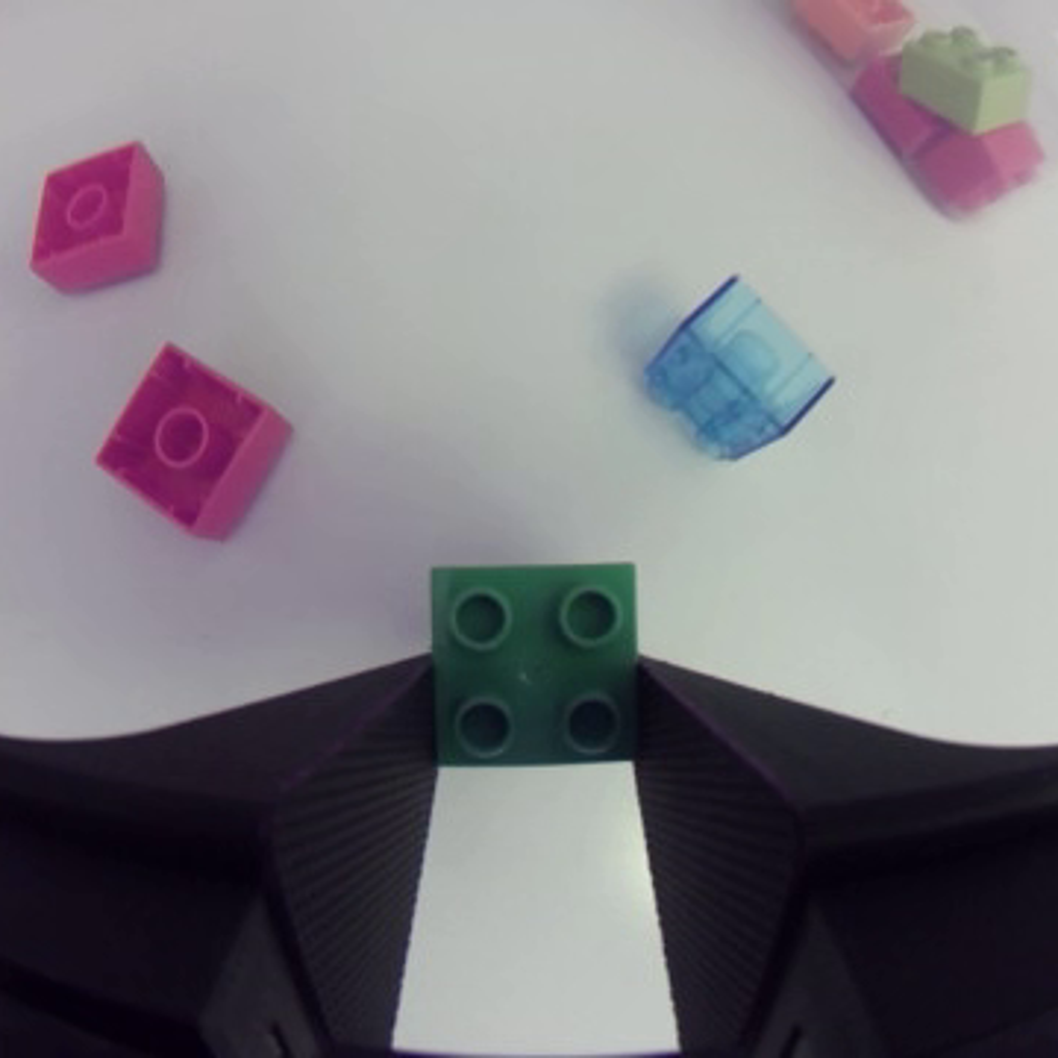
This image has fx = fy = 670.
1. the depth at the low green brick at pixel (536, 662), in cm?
Around 9.9 centimeters.
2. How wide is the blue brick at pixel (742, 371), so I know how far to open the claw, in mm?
Probably around 30 millimeters.
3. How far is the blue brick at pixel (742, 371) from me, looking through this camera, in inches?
Roughly 5.1 inches from the viewpoint.
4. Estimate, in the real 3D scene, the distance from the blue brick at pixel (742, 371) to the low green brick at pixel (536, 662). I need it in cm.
It comes to 7.2 centimeters.
